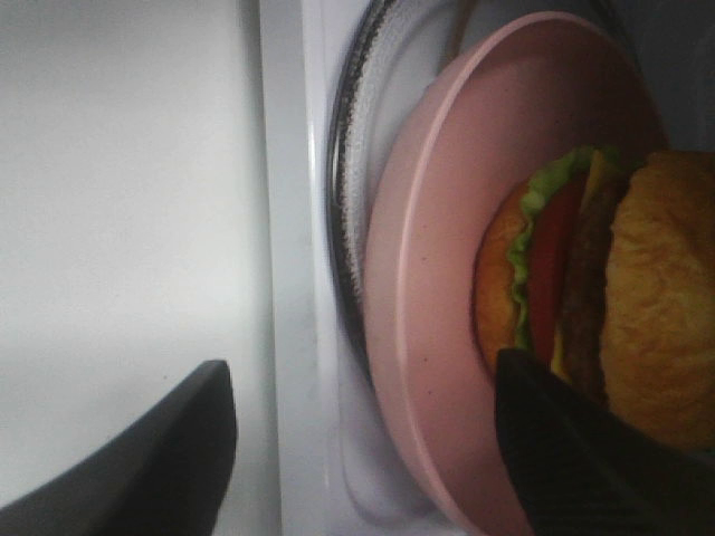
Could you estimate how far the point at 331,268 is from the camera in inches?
7.34

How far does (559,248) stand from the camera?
19.3 cm

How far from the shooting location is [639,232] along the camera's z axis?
0.17m

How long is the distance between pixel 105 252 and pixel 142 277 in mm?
14

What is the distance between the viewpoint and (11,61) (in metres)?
0.17

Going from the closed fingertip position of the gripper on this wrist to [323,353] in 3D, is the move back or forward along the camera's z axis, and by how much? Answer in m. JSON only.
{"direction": "forward", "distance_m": 0.065}

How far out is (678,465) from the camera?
75mm

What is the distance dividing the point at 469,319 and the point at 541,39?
11.2 cm

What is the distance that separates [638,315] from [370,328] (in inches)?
3.10

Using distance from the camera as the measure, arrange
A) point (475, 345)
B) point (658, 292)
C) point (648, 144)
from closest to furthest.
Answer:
point (658, 292)
point (475, 345)
point (648, 144)

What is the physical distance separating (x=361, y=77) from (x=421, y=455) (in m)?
0.12

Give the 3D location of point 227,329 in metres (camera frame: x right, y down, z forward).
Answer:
(-0.050, 0.031, 0.212)

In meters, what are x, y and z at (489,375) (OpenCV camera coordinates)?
(0.053, 0.051, 0.224)

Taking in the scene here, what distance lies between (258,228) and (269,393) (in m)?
0.07

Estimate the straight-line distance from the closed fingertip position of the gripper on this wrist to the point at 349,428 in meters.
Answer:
0.08

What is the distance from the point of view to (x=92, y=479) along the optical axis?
0.243 ft

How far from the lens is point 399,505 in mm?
206

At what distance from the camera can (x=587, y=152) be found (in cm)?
21.8

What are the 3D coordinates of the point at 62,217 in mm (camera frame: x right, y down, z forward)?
(-93, -10, 177)

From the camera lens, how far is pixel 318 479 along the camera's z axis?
0.614 ft

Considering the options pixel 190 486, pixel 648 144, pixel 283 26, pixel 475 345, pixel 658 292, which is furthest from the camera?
pixel 648 144

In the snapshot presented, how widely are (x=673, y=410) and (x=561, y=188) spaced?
3.32 inches

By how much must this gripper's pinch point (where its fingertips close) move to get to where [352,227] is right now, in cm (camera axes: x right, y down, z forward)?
(-0.2, -3.8, 6.5)

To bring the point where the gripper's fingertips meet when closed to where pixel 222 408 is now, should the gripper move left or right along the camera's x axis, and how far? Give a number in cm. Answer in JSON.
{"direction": "left", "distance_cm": 2.7}

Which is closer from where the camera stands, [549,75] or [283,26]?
[283,26]

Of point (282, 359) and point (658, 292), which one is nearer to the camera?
point (658, 292)

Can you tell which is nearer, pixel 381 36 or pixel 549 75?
pixel 381 36
